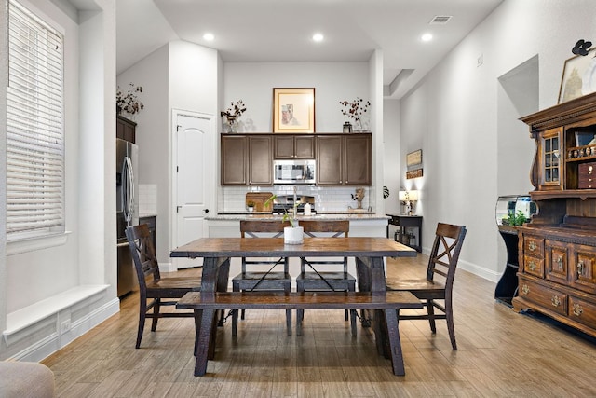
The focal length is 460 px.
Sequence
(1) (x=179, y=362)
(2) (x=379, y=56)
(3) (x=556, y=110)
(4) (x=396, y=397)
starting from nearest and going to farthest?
1. (4) (x=396, y=397)
2. (1) (x=179, y=362)
3. (3) (x=556, y=110)
4. (2) (x=379, y=56)

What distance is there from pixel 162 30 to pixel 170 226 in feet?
9.31

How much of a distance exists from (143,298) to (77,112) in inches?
71.4

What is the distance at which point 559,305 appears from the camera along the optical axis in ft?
12.0

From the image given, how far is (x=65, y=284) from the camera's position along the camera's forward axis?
12.3ft

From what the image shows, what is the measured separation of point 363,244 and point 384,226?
6.45ft

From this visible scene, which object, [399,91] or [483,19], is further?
[399,91]

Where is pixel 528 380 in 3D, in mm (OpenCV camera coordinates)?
(1359, 1071, 2684)

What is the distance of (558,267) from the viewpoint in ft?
12.1

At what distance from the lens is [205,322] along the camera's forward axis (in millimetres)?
2797

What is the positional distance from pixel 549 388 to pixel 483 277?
3719mm

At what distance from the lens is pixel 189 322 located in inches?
158

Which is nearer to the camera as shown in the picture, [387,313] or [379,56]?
[387,313]

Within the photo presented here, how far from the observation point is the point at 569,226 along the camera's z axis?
157 inches

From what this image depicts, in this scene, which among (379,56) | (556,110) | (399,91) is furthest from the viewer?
(399,91)

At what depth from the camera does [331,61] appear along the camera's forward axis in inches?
319

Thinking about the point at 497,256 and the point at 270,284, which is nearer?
the point at 270,284

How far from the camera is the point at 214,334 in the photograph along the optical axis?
3074mm

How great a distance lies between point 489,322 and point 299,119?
4.99 m

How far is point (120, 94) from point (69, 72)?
325 centimetres

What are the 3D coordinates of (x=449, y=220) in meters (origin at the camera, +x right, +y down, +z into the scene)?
(2.51, 0.36, 7.55)

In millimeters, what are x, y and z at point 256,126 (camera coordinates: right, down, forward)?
(-734, -1287, 8062)

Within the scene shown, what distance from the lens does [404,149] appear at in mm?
10461
